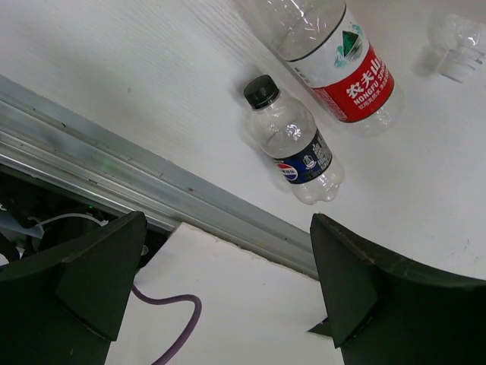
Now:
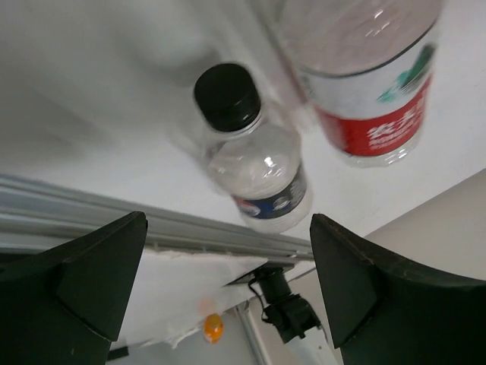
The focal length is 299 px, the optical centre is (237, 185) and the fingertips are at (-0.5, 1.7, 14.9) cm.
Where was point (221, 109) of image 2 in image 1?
[254, 93]
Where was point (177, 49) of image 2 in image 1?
[233, 76]
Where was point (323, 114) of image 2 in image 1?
[318, 92]
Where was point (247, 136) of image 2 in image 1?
[273, 110]
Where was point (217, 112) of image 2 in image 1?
[253, 96]
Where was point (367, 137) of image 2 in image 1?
[350, 98]
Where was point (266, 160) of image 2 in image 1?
[287, 124]
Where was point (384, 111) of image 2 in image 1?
[345, 74]
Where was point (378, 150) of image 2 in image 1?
[366, 109]
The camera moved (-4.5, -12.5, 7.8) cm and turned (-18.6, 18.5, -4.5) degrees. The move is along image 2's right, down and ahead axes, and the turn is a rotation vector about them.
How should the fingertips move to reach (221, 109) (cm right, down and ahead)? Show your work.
In image 1: (254, 93)
Lens distortion: small
Corrected for the turn = (254, 93) rotated by (18.6, -18.5, 4.5) degrees = (162, -38)
Shift in y = -38 − 109 = -147 px
Pixels from centre = -38 − 185 = -223 px
Depth = (focal length × move down − pixels from centre × move ahead) / shift = (299 × (-12.5) − (-223) × 7.8) / (-147) = (-3737.5 − (-1739.4)) / (-147) = -1998.1 / (-147) = 13.6 cm
Right of the camera = (x − centre x) × depth / focal length = (221 − 237) × 13.6 / 299 = -0.7 cm
Down from the camera = (y − centre y) × depth / focal length = (109 − 185) × 13.6 / 299 = -3.5 cm
From the fingertips = (right, down, depth) − fingertips = (-0.7, -3.5, 13.6) − (-0.5, 1.7, 14.9) = (-0.2, -5.2, -1.3) cm
Would the fingertips close on that exact spot? no
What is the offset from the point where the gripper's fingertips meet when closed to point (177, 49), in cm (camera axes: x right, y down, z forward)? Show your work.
In image 1: (233, 76)
Lens distortion: small
Corrected for the turn = (233, 76) rotated by (18.6, -18.5, 4.5) degrees = (136, -71)
Shift in y = -71 − 49 = -120 px
Pixels from centre = -71 − 185 = -256 px
Depth = (focal length × move down − pixels from centre × move ahead) / shift = (299 × (-12.5) − (-256) × 7.8) / (-120) = (-3737.5 − (-1996.8)) / (-120) = -1740.7 / (-120) = 14.5 cm
Right of the camera = (x − centre x) × depth / focal length = (177 − 237) × 14.5 / 299 = -2.9 cm
Down from the camera = (y − centre y) × depth / focal length = (49 − 185) × 14.5 / 299 = -6.6 cm
From the fingertips = (right, down, depth) − fingertips = (-2.9, -6.6, 14.5) − (-0.5, 1.7, 14.9) = (-2.4, -8.3, -0.4) cm
Would the fingertips close on that exact spot? no
